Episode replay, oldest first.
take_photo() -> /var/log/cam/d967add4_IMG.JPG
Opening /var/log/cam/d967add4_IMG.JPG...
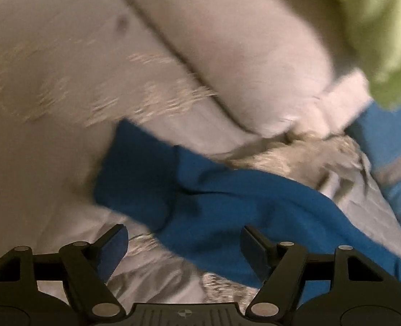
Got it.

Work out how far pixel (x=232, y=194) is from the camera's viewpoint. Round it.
That's 25 cm.
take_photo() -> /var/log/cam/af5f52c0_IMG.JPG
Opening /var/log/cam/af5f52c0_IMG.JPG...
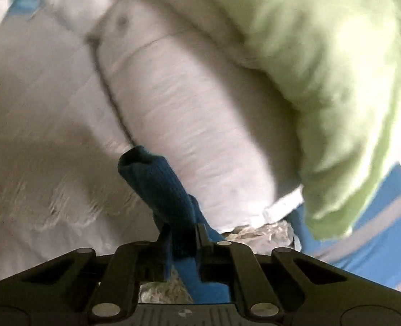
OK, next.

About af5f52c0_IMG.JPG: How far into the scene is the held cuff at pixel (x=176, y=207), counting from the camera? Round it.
13 cm or so.
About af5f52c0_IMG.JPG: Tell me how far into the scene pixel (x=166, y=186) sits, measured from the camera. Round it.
Roughly 12 cm.
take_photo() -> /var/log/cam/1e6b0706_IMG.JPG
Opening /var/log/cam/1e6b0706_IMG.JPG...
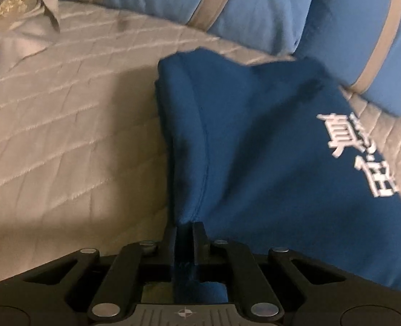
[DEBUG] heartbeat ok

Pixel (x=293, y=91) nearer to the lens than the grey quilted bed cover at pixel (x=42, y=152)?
No
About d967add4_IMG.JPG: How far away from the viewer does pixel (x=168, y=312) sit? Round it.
It's 6 cm away.
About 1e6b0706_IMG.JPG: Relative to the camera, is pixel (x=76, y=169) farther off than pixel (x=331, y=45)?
No
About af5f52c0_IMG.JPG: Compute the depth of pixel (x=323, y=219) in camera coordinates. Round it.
Close to 25 cm.
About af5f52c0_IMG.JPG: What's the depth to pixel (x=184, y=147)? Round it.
29 cm or so.
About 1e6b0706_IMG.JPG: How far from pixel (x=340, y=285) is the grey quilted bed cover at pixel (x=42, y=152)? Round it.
They're about 22 cm apart.
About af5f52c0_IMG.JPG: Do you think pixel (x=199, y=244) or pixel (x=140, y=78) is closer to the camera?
Should be pixel (x=199, y=244).
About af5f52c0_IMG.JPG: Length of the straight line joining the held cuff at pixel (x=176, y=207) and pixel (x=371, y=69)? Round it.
About 20 cm apart.
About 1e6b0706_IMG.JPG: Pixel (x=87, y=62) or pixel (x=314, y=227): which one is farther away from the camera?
My answer is pixel (x=87, y=62).
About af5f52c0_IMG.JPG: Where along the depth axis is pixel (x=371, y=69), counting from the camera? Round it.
I'd say 19 cm.
